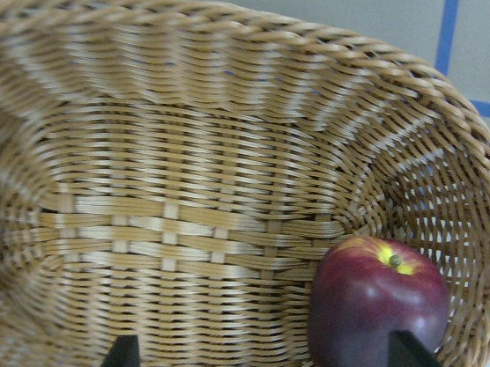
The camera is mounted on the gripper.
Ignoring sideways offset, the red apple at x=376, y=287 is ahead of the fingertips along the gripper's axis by 2 inches.
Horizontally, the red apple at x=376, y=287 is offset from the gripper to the right.
